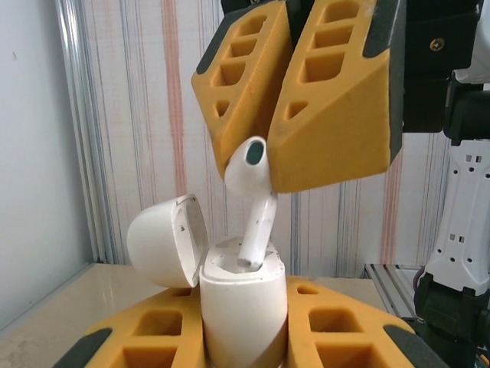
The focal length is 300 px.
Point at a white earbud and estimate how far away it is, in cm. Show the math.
Pixel: (247, 176)
Endpoints: (243, 142), (263, 262)
Size in pixels = sqrt((263 - 243)^2 + (262 - 142)^2) = 122 px
Real size ≈ 3.0 cm
Depth = focal length * real size / size in pixels = 300 * 3.0 / 122 = 7.4 cm
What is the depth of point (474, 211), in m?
0.377
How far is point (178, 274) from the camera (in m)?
0.071
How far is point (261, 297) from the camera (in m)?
0.064
